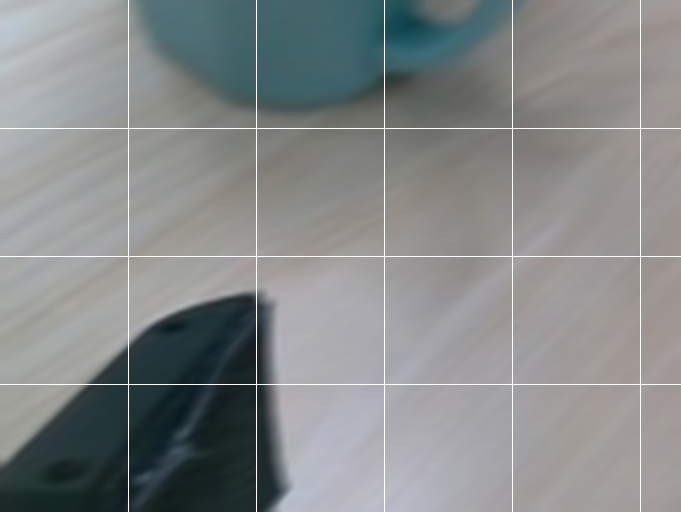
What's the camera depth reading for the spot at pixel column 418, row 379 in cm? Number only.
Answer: 20.1
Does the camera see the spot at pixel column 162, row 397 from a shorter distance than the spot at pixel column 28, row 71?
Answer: yes
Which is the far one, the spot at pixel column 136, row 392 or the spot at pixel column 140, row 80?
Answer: spot at pixel column 140, row 80
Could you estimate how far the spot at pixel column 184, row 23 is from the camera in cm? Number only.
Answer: 22.7
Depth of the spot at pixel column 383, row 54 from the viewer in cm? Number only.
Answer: 22.8
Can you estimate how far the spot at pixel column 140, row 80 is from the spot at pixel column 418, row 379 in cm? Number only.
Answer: 10.6
